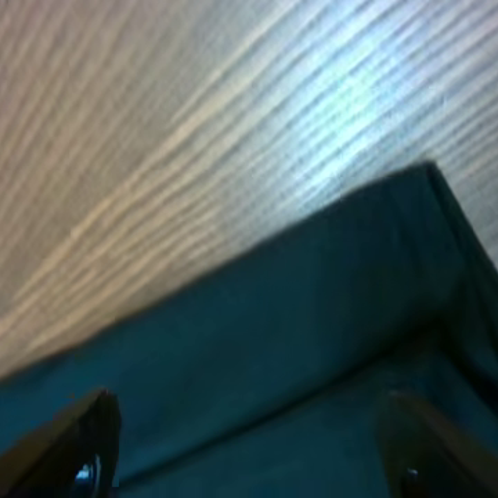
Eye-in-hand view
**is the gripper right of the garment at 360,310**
no

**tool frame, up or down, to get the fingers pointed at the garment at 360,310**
It's down in the gripper's frame.

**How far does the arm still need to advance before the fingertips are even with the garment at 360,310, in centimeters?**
It's 11.0 cm.

